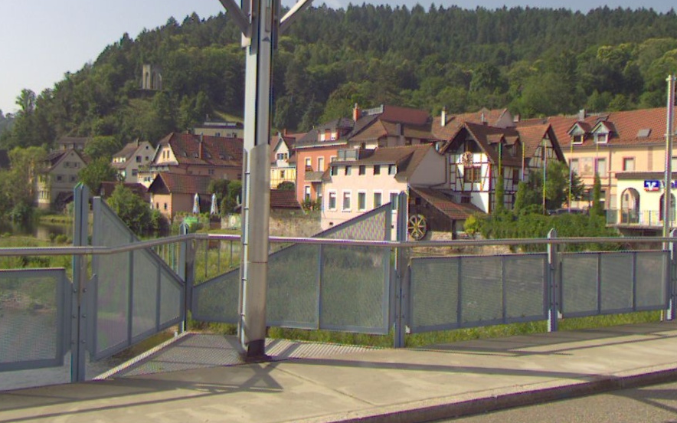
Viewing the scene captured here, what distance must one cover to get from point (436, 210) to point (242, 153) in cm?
6848

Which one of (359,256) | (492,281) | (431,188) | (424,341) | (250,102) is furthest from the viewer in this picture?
(431,188)

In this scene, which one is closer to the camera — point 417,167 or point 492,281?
point 492,281

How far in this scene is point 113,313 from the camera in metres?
6.22

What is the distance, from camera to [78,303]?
5640mm

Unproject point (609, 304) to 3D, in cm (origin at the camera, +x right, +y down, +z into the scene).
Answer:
(322, 107, 962)

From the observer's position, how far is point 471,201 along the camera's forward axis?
7833 centimetres

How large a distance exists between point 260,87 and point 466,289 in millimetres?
3149

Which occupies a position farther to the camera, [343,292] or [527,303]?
[527,303]

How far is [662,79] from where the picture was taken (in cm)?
1023

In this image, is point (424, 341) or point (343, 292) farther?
point (424, 341)

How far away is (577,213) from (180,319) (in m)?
59.8

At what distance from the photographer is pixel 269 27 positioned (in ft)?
22.0

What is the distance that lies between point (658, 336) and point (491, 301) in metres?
1.69

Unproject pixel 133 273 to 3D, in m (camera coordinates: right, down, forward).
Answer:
(-1.83, 0.53, 6.58)

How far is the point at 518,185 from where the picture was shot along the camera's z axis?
225 ft

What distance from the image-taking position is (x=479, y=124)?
8091 cm

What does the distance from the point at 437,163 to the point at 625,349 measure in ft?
241

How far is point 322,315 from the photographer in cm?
756

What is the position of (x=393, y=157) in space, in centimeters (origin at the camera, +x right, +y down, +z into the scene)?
(542, -534, 7852)

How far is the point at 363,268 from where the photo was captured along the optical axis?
749 cm

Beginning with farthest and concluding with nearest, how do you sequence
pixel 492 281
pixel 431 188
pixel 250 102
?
1. pixel 431 188
2. pixel 492 281
3. pixel 250 102

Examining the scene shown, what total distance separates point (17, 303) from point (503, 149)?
7723cm
